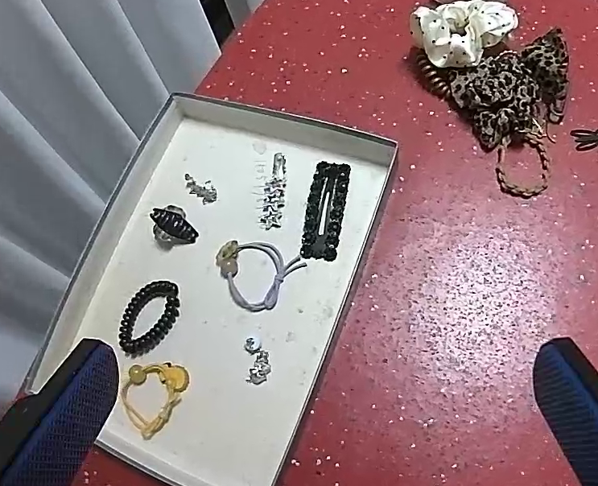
What is the distance between the camera and point 523,404? [centimetres] -> approx. 30.6 cm
Does point 198,440 sit beyond the 20 cm mark from the camera? Return a boolean. -> true
What's the depth of point 327,173 in this frame? [centimetres] -> approx. 38.4 cm
Pick the nearer of point 548,103 and point 529,302. -> point 529,302
From where this photo was taken, how far away is point 579,201? [centimetres] -> approx. 35.0 cm
Range to point 294,360? [centimetres] -> approx. 34.3 cm
Tell me the distance between point 579,201 and point 198,440. [centimetres] -> approx. 34.6 cm
